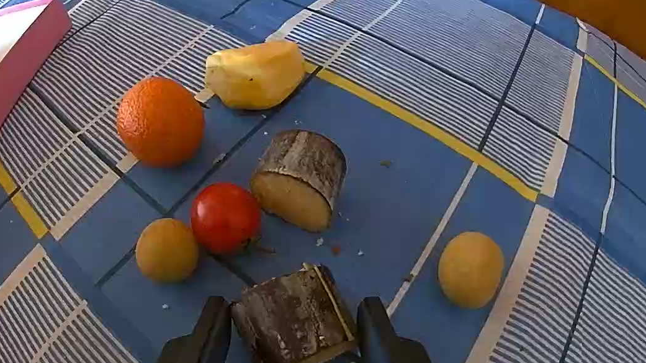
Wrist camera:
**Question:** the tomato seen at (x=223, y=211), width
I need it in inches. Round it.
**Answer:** 1 inch

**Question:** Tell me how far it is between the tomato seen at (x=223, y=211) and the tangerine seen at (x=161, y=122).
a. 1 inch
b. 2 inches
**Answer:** b. 2 inches

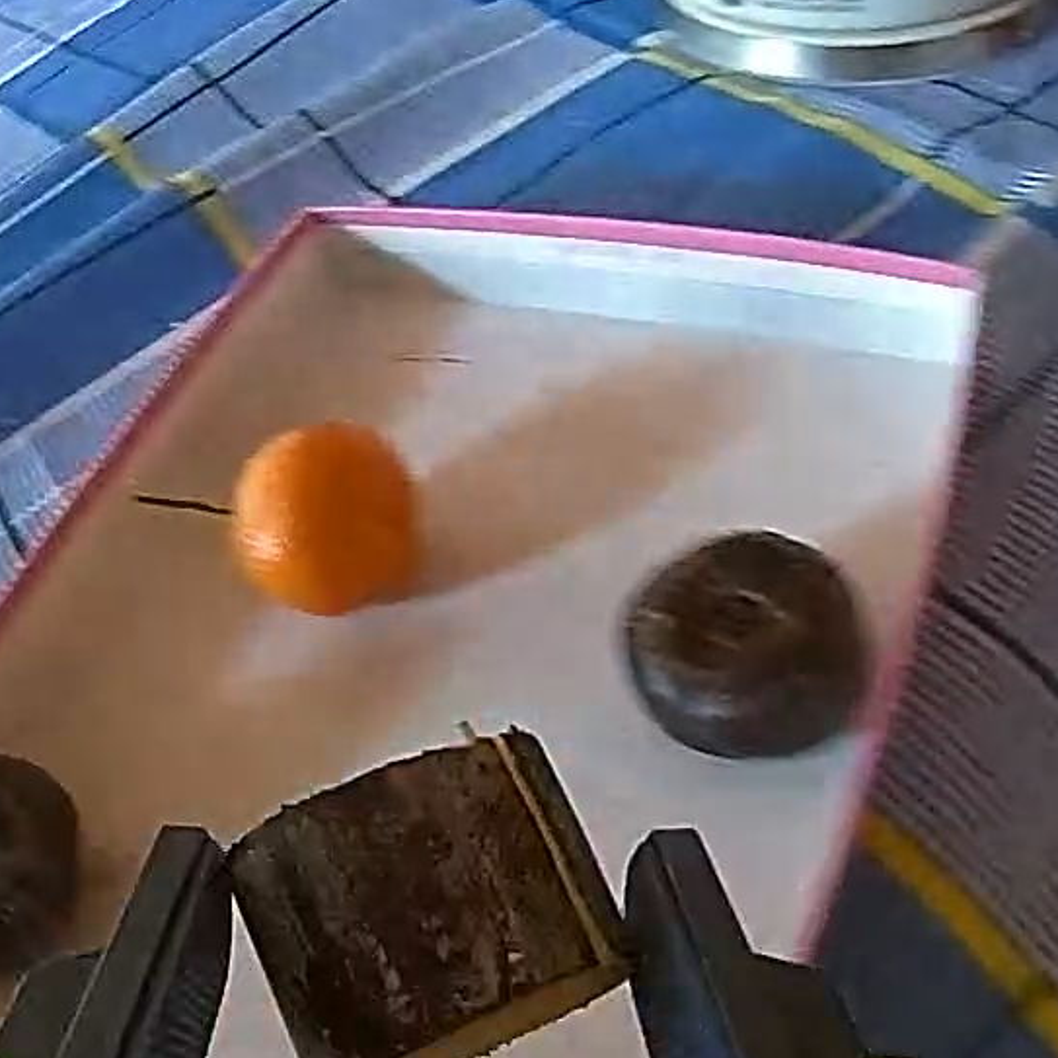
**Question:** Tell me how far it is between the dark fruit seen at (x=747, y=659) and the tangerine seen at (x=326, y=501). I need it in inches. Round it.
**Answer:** 4 inches

